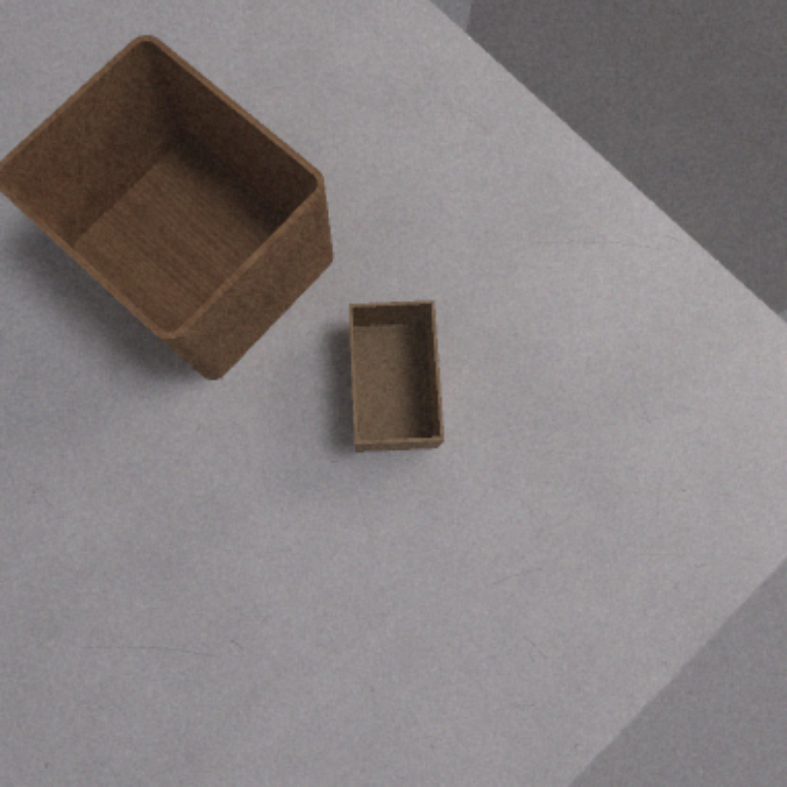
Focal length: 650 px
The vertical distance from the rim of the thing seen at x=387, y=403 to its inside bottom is 31 mm.
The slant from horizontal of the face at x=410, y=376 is 0 degrees.
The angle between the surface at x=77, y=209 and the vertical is 0 degrees.
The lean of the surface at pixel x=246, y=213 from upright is 90 degrees.
